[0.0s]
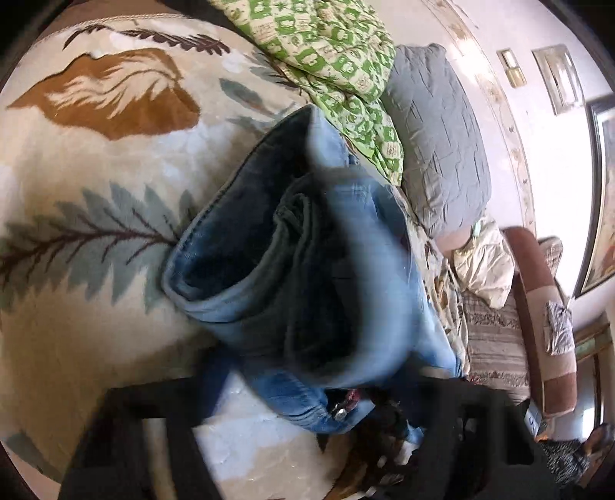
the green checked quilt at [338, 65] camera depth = 286 mm
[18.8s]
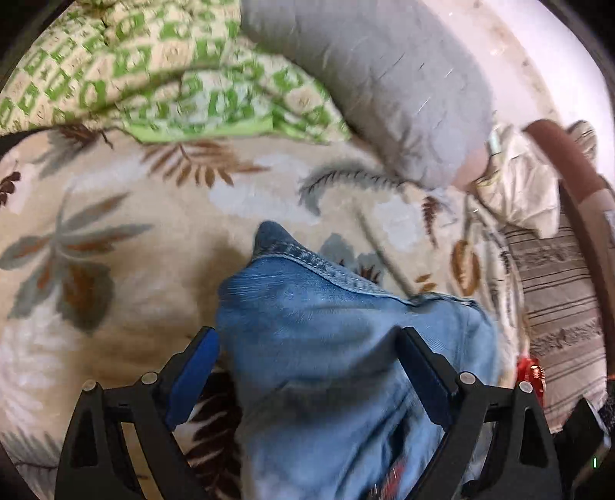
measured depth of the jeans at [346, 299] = 121 mm
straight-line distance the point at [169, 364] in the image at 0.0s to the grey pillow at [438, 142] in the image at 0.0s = 642 mm
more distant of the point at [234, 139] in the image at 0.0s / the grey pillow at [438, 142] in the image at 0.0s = The grey pillow at [438, 142] in the image at 0.0s
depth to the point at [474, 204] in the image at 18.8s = 533 mm
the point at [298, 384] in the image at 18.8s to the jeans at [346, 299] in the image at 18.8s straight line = 50 mm
